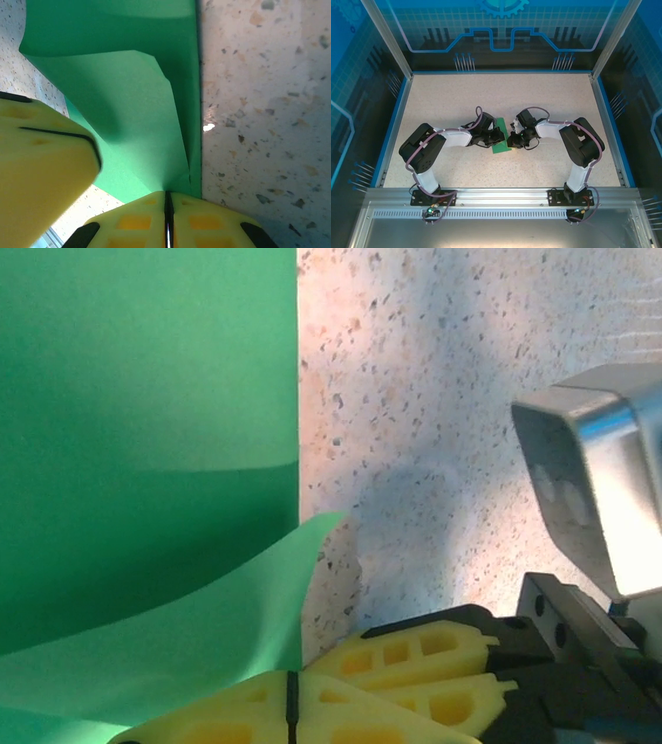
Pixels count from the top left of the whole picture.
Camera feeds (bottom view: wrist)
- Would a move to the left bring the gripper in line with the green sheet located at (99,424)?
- Yes.
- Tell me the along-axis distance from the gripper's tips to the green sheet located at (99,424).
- 0.010 m.
